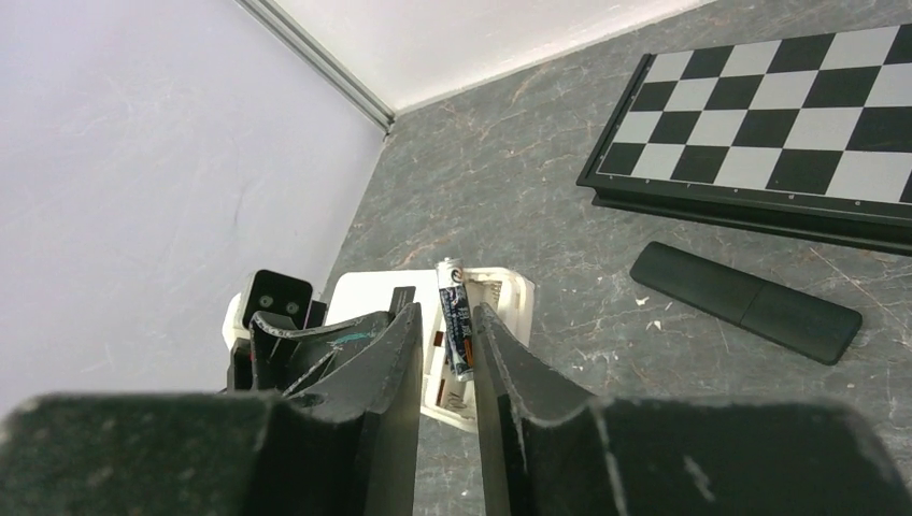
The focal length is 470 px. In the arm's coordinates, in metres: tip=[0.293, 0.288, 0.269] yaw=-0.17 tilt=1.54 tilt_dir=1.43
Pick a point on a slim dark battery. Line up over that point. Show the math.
Slim dark battery: at (456, 323)
Where the gripper would land: (460, 319)
Gap right in the image ≈ -0.003 m
Gap up in the image ≈ 0.000 m
Image right, in the arm's axes = (cos(yaw), sin(yaw)) = (cos(-0.17), sin(-0.17)) = (0.986, -0.169)
Image up, in the arm's axes = (-sin(yaw), cos(yaw)) = (0.169, 0.986)
Move = gap right × image right + gap up × image up = -0.003 × (0.986, -0.169) + 0.000 × (0.169, 0.986) = (-0.003, 0.001) m
Goal = tip + move = (0.293, 0.288) + (-0.003, 0.001) = (0.290, 0.289) m
Distance to move = √((-0.003)² + 0.001²) = 0.003 m
Lined up before the move (within 0.02 m)? 0.003 < 0.02, so yes
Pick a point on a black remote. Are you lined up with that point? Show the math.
Black remote: at (744, 301)
Where the gripper would land: (460, 319)
Gap right in the image ≈ 0.069 m
Gap up in the image ≈ 0.097 m
Image right, in the arm's axes = (cos(yaw), sin(yaw)) = (cos(-0.17), sin(-0.17)) = (0.986, -0.169)
Image up, in the arm's axes = (-sin(yaw), cos(yaw)) = (0.169, 0.986)
Move = gap right × image right + gap up × image up = 0.069 × (0.986, -0.169) + 0.097 × (0.169, 0.986) = (0.084, 0.084) m
Goal = tip + move = (0.293, 0.288) + (0.084, 0.084) = (0.377, 0.372) m
Distance to move = √(0.084² + 0.084²) = 0.119 m
Lined up (within 0.02 m)? 0.119 ≥ 0.02, so no
